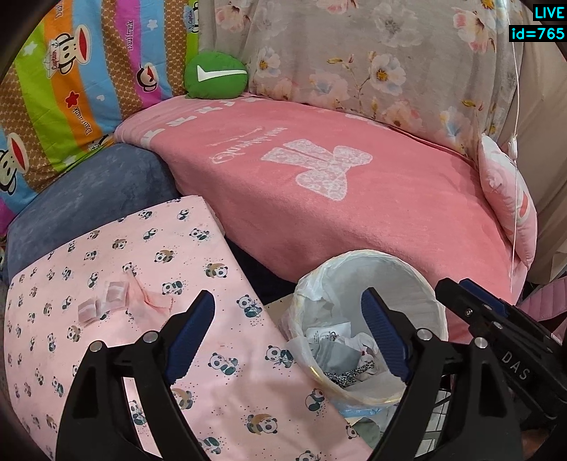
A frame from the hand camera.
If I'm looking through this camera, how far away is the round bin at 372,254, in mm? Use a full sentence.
Seen from the camera, the round bin at 372,254 lies at a depth of 349 millimeters.

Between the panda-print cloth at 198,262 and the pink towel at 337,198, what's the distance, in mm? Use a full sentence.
The estimated distance from the pink towel at 337,198 to the panda-print cloth at 198,262 is 271 millimeters.

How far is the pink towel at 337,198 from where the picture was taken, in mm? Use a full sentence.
The depth of the pink towel at 337,198 is 401 millimeters.

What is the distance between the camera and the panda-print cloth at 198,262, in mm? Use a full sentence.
The panda-print cloth at 198,262 sits 324 millimeters from the camera.

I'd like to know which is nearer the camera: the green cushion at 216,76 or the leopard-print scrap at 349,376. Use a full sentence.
Comparing the green cushion at 216,76 with the leopard-print scrap at 349,376, the nearer to the camera is the leopard-print scrap.

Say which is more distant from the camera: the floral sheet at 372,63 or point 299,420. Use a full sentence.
Given the floral sheet at 372,63 and point 299,420, the farther one from the lens is the floral sheet at 372,63.

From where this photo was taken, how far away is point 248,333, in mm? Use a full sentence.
Point 248,333 is at a depth of 255 millimeters.

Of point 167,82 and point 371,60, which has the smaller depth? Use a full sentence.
Between point 167,82 and point 371,60, the one that comes first in depth is point 371,60.

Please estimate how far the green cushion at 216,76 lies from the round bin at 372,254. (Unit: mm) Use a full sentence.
Measured point to point, the green cushion at 216,76 and the round bin at 372,254 are 1110 millimeters apart.

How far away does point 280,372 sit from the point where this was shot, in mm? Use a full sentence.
Point 280,372 is at a depth of 222 millimeters.

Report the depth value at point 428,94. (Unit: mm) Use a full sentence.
The depth of point 428,94 is 587 millimeters.

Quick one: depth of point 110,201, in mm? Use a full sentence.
By my estimate, point 110,201 is 495 millimeters from the camera.

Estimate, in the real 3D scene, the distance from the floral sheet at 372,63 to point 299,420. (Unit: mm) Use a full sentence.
A string stretched from the floral sheet at 372,63 to point 299,420 would measure 1034 millimeters.

